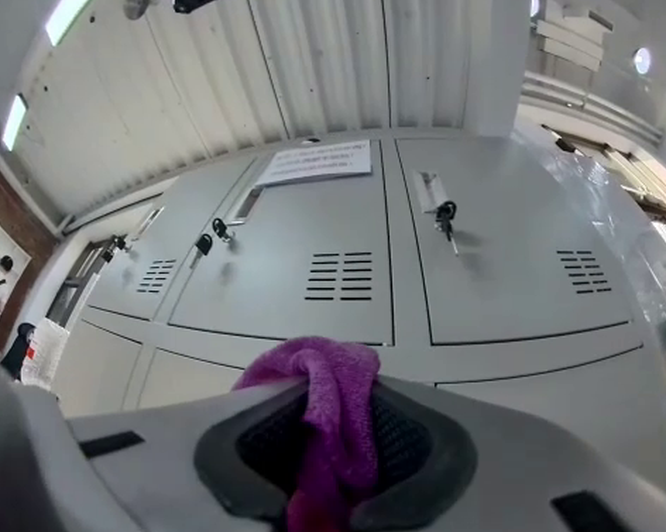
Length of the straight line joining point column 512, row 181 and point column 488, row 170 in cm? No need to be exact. The direct distance between point column 512, row 181 and point column 488, row 170 works out to 5 centimetres.
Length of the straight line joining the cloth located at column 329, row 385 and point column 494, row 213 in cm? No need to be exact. The direct distance between the cloth located at column 329, row 385 and point column 494, row 213 works out to 28 centimetres.
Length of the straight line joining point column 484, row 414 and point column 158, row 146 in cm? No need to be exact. The direct distance between point column 484, row 414 and point column 158, row 146 works out to 246 centimetres.
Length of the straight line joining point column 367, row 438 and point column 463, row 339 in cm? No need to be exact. The direct distance between point column 367, row 438 and point column 463, row 339 works out to 12 centimetres.
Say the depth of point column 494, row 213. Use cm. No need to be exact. Measured from the camera, point column 494, row 213 is 23 centimetres away.
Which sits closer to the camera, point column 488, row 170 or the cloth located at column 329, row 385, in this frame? Checking point column 488, row 170 against the cloth located at column 329, row 385, the one with less depth is the cloth located at column 329, row 385.
